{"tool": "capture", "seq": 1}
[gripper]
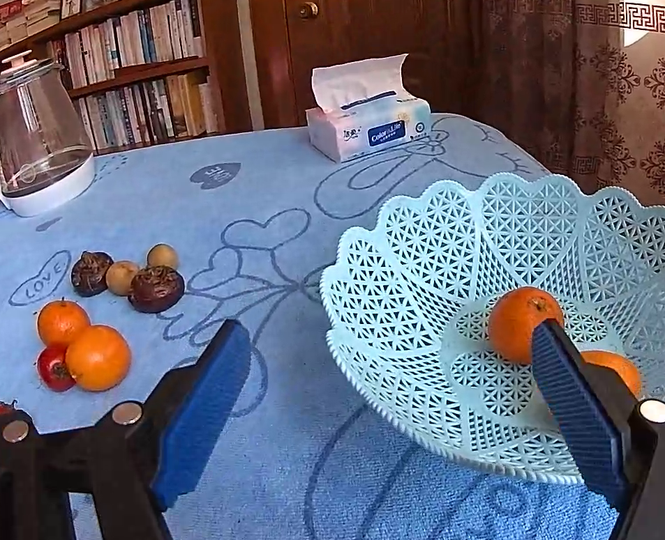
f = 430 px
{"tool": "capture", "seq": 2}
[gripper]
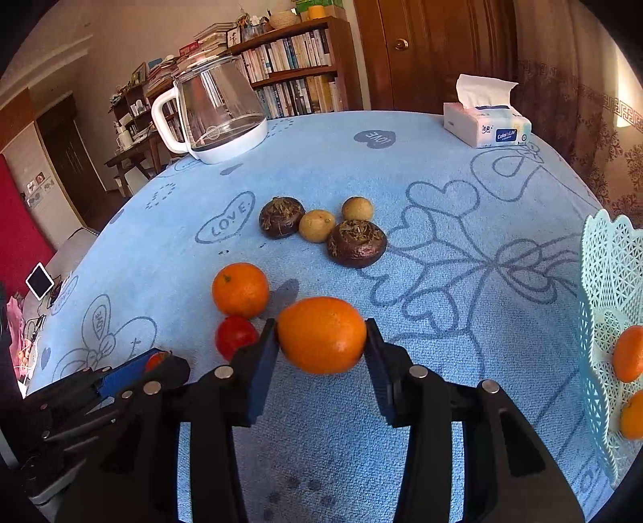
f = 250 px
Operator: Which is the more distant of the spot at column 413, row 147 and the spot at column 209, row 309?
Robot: spot at column 413, row 147
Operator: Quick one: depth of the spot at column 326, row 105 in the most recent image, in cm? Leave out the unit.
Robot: 106.7
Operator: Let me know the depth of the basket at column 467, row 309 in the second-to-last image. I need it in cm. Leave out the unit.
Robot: 24.8
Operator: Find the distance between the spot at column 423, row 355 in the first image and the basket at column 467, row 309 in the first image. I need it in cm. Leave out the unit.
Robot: 4.9
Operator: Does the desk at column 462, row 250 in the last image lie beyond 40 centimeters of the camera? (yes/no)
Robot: No.
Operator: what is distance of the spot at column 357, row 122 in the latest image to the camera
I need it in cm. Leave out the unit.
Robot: 37.4
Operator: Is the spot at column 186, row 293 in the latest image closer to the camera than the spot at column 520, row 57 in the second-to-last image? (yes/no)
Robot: Yes.
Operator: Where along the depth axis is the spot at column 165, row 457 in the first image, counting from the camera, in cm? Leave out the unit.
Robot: 7.1
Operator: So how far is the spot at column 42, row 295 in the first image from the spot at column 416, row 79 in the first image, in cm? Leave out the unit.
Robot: 132.5
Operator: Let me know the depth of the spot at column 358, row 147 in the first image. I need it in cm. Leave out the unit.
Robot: 46.1
